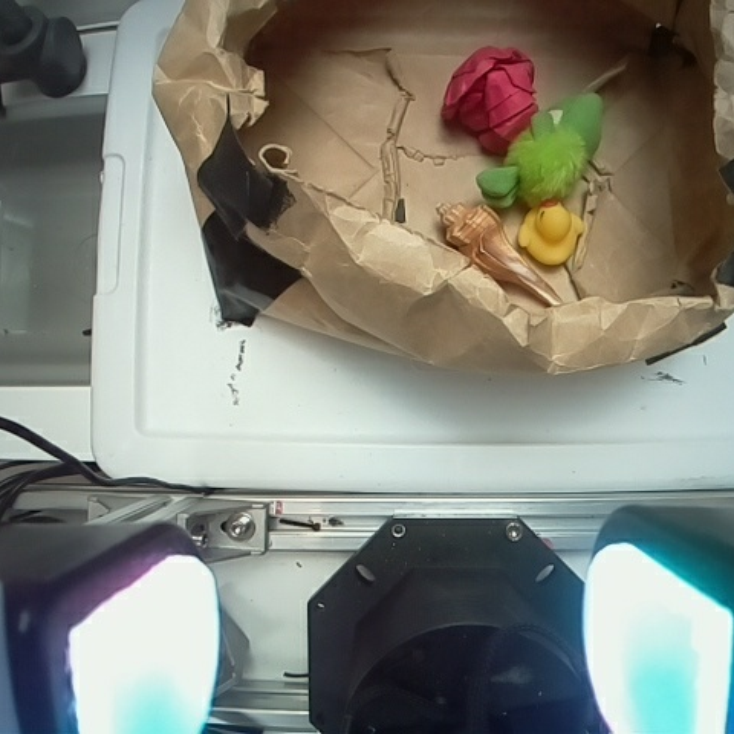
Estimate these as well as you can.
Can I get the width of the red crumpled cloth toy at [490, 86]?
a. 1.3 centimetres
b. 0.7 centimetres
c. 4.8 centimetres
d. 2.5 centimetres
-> c. 4.8 centimetres
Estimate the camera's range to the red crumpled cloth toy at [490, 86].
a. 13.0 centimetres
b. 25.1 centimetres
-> b. 25.1 centimetres
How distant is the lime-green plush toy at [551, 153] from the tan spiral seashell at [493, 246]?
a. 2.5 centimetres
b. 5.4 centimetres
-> b. 5.4 centimetres
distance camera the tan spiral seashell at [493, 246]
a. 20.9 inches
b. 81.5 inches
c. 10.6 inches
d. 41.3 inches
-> c. 10.6 inches
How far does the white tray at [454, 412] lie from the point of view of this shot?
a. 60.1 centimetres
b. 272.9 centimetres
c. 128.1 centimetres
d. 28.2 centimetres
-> d. 28.2 centimetres
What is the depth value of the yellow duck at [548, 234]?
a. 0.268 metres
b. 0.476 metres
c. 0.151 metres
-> a. 0.268 metres
